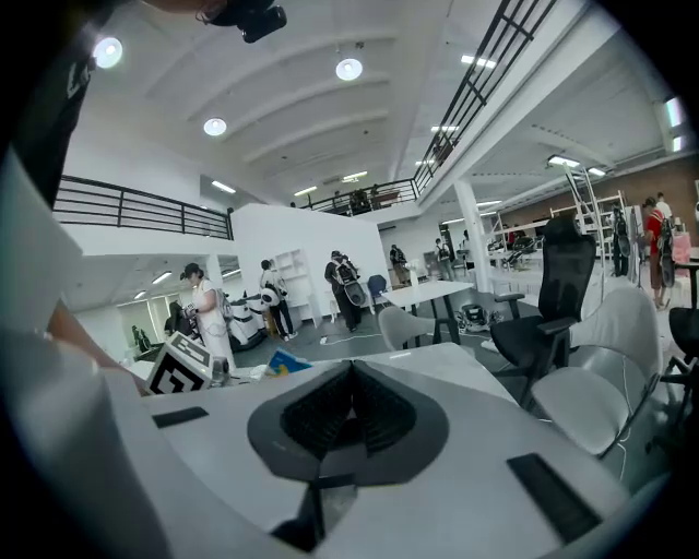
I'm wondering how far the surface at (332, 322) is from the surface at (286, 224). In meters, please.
Close to 2.81 m.
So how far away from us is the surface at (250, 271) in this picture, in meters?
Close to 4.33 m.
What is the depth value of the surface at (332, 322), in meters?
3.93 m from the camera.
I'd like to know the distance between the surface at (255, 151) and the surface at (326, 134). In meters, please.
About 2.80 m, straight-line.
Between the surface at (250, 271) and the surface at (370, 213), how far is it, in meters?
Just about 4.20 m.
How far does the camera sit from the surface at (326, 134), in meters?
About 4.97 m.
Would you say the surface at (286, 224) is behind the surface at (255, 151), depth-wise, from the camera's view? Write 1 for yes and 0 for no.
0
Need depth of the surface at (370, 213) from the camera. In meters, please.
Around 5.30 m.
